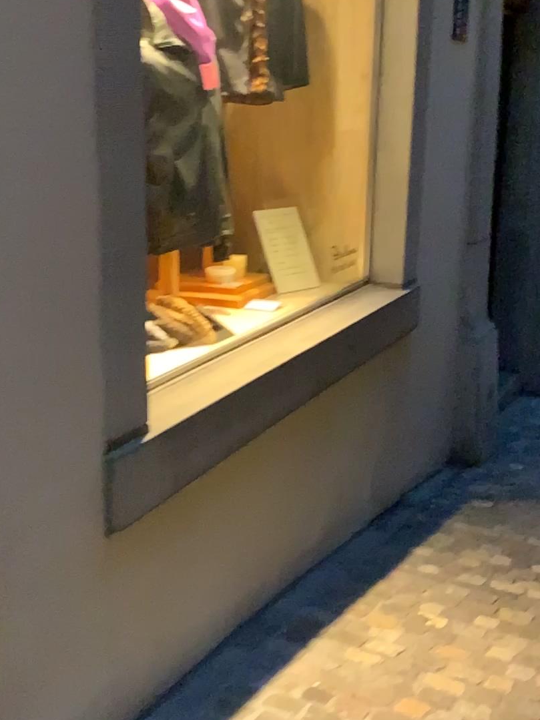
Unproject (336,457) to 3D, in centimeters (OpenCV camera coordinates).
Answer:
(23, 34, 374)

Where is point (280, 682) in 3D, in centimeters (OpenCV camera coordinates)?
(3, 84, 275)

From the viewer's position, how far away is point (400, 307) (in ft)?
13.7

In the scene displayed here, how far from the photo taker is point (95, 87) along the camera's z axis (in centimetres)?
206

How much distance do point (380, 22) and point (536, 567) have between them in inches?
82.1

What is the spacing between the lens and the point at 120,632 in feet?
7.97

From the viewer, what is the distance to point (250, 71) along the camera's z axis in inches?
146

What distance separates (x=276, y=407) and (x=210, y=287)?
0.81 metres

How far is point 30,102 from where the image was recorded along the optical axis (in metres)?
1.89

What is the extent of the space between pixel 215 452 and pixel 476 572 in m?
1.42

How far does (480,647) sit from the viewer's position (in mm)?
3109

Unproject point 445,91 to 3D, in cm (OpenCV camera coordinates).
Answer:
(71, -109, 437)

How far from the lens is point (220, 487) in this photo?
2853 mm

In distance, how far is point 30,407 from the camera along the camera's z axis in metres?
1.99

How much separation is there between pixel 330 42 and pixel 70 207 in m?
2.41

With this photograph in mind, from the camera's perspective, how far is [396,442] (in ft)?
14.5
